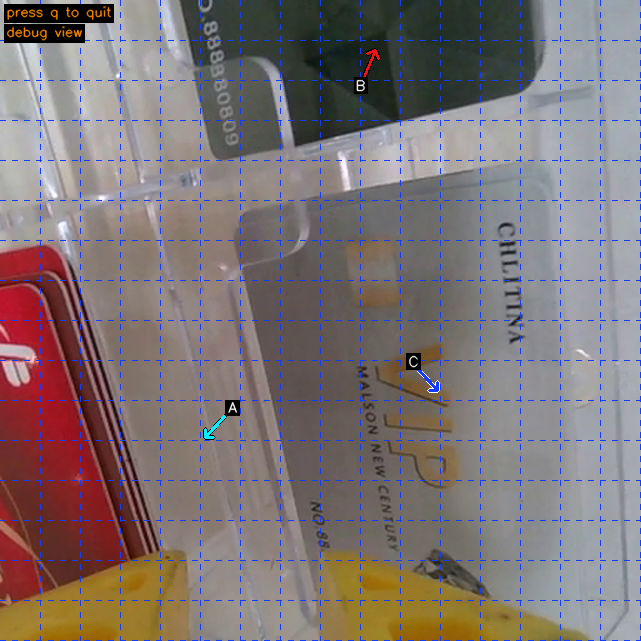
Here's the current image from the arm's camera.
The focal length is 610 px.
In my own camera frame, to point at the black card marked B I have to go up.
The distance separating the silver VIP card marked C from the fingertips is 41 millimetres.
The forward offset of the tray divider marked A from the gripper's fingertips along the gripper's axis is 73 millimetres.
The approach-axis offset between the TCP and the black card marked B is 26 millimetres.
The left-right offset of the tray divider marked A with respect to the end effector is 13 millimetres left.
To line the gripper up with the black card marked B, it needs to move 17 millimetres right.
